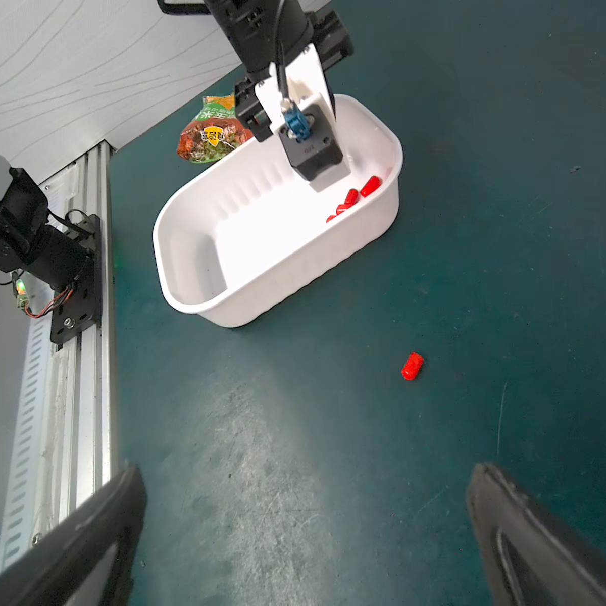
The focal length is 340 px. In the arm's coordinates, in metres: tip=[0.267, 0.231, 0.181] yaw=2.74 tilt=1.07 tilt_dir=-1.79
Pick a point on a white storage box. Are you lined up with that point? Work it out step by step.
White storage box: pixel (247, 241)
Where the gripper would land if lowered straight down: (379, 516)
Gap right in the picture ≈ -0.125 m
Gap up in the picture ≈ 0.264 m
Picture right, in the arm's axes = (cos(yaw), sin(yaw)) = (cos(2.74), sin(2.74)) = (-0.920, 0.391)
Picture up, in the arm's axes = (-sin(yaw), cos(yaw)) = (-0.391, -0.920)
Move = gap right · picture right + gap up · picture up = -0.125 · (-0.920, 0.391) + 0.264 · (-0.391, -0.920) = (0.012, -0.292) m
Target = tip + move = (0.267, 0.231) + (0.012, -0.292) = (0.279, -0.061) m
Length of the move = √(0.012² + (-0.292)²) = 0.292 m
Lined up (within 0.02 m)? 0.292 ≥ 0.02, so no
